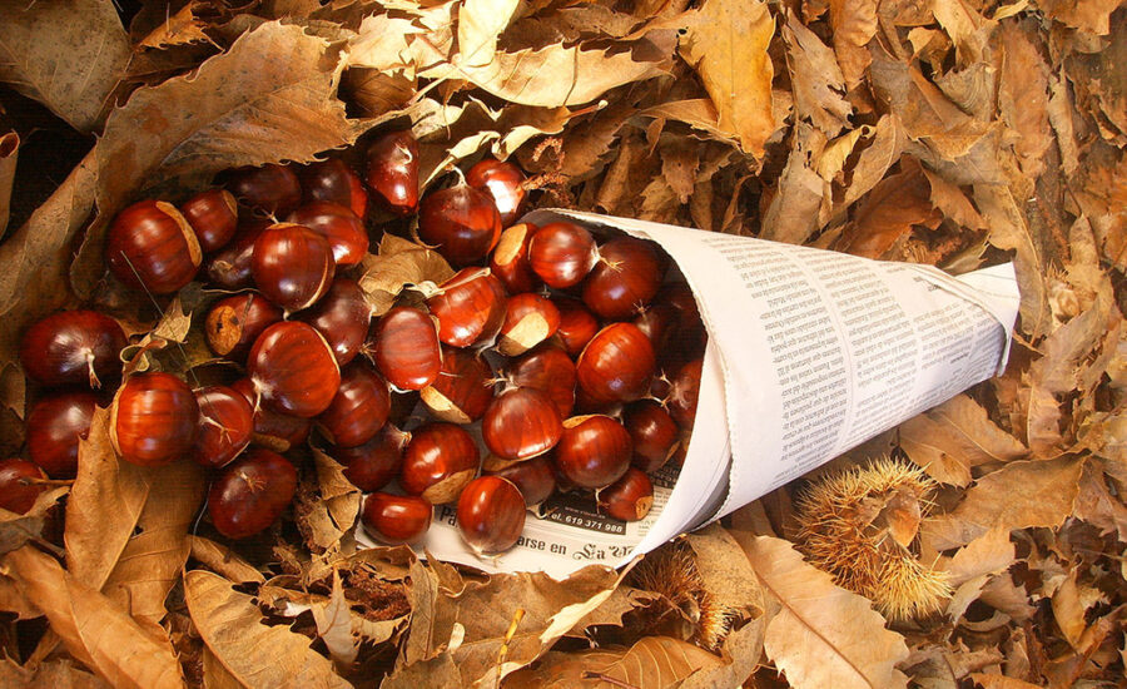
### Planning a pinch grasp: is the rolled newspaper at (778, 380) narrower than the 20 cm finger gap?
Yep.

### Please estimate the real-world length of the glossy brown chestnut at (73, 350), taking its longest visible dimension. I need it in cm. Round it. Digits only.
3

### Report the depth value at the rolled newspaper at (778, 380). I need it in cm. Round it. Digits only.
31

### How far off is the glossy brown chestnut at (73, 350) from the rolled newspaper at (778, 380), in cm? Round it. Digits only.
21

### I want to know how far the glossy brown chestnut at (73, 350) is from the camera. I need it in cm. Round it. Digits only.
27

